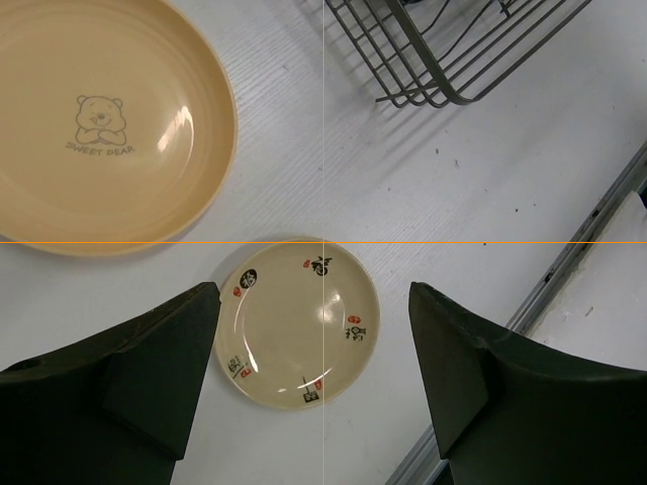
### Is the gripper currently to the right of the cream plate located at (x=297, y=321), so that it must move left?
yes

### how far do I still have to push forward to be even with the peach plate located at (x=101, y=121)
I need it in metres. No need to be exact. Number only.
0.18

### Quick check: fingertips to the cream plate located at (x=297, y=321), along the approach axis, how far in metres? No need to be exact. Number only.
0.09

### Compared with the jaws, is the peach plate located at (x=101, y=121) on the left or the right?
left

